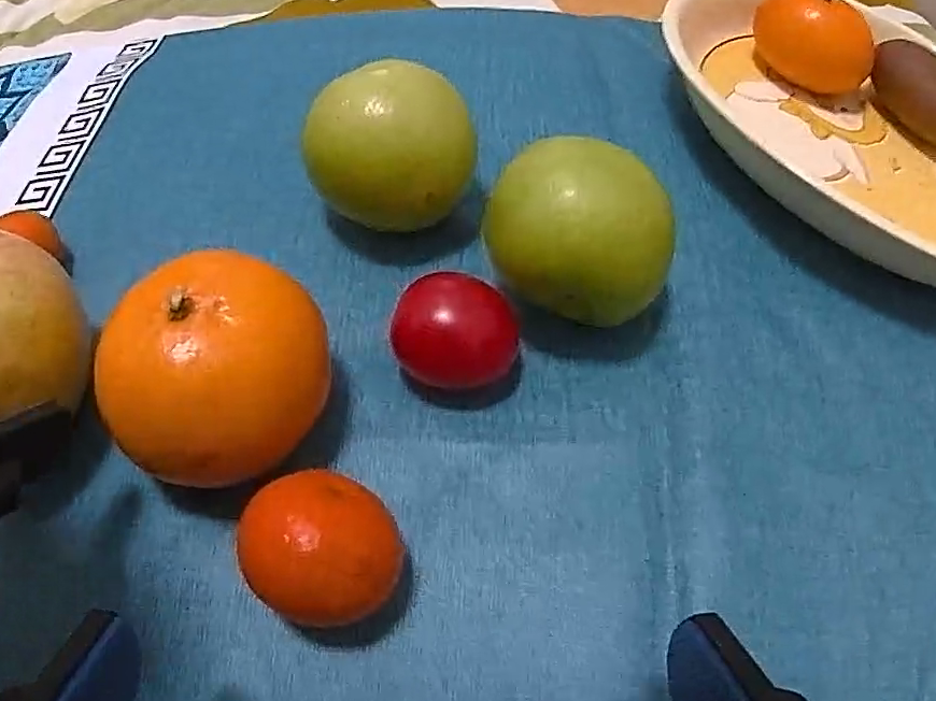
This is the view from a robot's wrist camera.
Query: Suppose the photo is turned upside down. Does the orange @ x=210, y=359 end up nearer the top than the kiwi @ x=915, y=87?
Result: yes
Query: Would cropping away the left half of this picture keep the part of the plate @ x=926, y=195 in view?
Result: yes
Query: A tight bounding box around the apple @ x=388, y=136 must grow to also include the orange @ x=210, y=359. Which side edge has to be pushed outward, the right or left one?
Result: left
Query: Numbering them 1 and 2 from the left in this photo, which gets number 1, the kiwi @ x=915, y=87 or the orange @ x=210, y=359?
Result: the orange
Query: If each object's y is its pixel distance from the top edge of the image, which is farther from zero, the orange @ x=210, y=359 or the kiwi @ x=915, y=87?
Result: the orange
